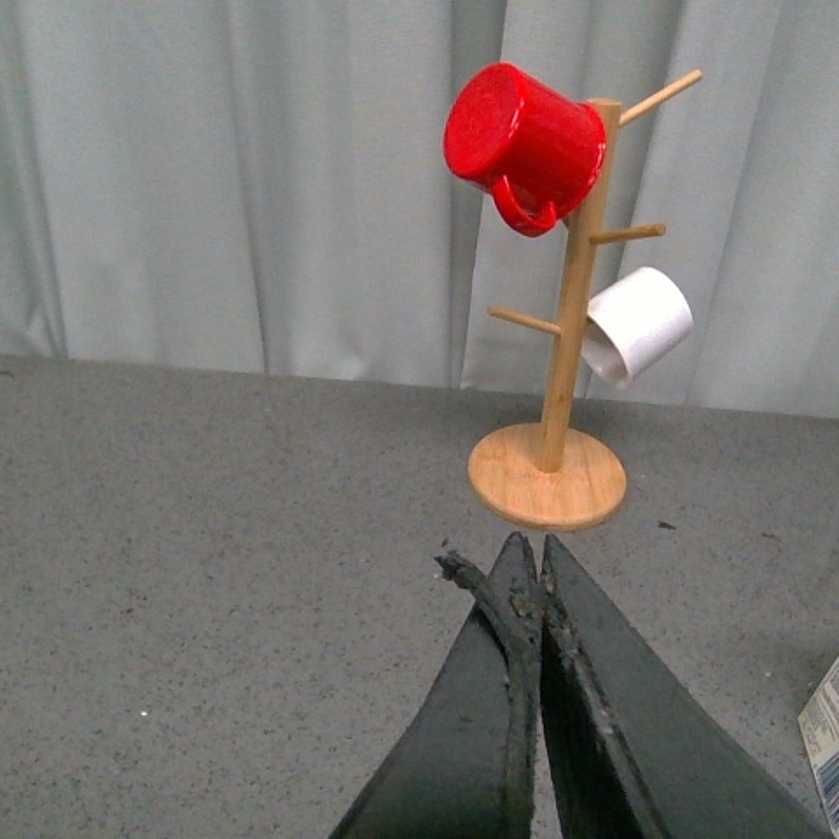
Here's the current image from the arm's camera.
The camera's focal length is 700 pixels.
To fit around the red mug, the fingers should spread 9.3 cm.
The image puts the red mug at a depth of 37.7 cm.
